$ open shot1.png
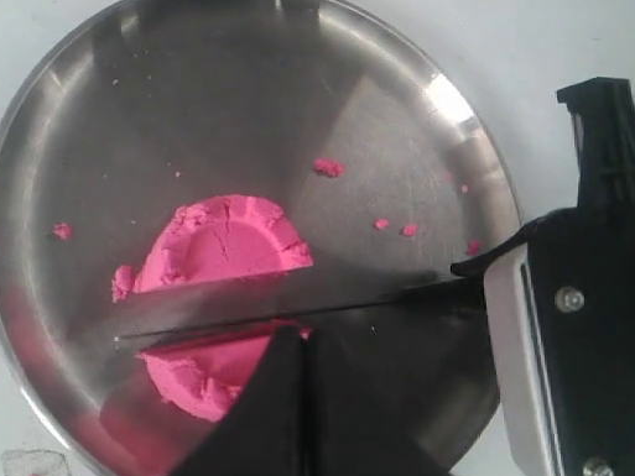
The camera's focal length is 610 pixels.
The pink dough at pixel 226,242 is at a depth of 25.3 cm.
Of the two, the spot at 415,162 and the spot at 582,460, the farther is the spot at 415,162.
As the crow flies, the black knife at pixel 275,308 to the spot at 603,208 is 15.0 cm.
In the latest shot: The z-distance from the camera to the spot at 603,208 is 18.0 cm.
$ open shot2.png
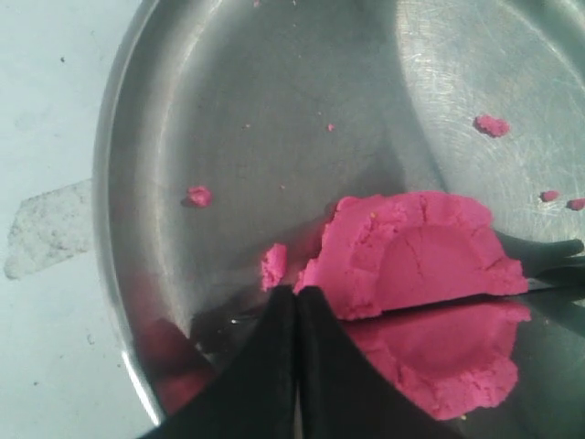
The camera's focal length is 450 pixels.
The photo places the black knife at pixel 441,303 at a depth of 14.1 cm.
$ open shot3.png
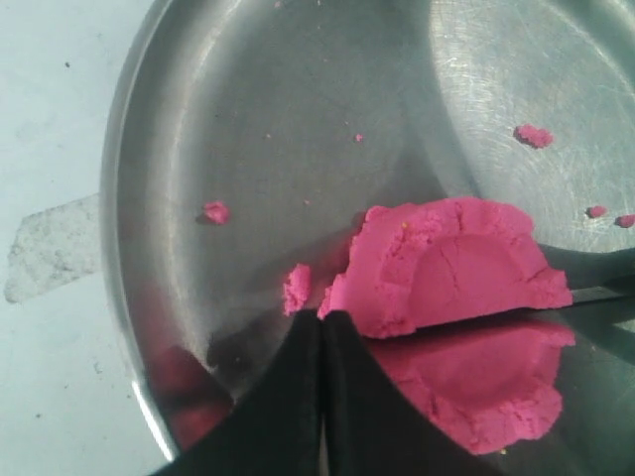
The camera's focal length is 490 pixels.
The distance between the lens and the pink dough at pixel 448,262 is 13.7 cm.
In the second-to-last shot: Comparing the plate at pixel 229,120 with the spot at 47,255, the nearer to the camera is the spot at 47,255.
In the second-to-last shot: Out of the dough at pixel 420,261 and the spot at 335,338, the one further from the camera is the dough at pixel 420,261.
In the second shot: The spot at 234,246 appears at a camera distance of 14.5 cm.
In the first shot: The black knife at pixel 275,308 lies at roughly 28.2 cm from the camera.
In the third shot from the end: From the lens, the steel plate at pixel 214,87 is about 29.9 cm away.
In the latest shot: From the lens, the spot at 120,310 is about 12.2 cm away.
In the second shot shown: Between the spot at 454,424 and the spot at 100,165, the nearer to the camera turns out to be the spot at 100,165.
